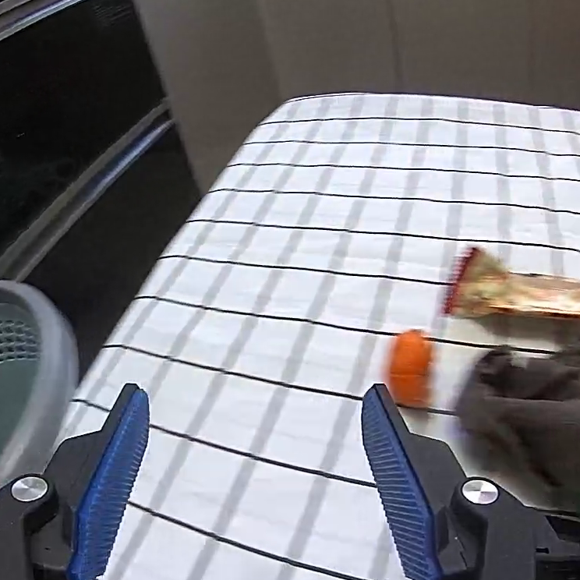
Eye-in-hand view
Question: Give me the range from the camera to the dark grey rag located at column 541, row 419. Give it in centimeters. No need to be exact. Use a full sentence.
Answer: The dark grey rag located at column 541, row 419 appears at a camera distance of 16 cm.

Question: Wider than 1 cm? I mean the orange peel located at column 410, row 366.
Answer: yep

Question: Measure the straight-line distance from the orange peel located at column 410, row 366 to the red snack wrapper located at column 537, row 294. Give it in centimeters. No need to be exact. Use a full sentence.
Answer: The real-world distance between the orange peel located at column 410, row 366 and the red snack wrapper located at column 537, row 294 is approximately 9 cm.

Question: What's the z-distance of the red snack wrapper located at column 537, row 294 from the camera (centimeters)? No need to be exact. Use a full sentence.
Answer: The red snack wrapper located at column 537, row 294 has a depth from the camera of 25 cm.

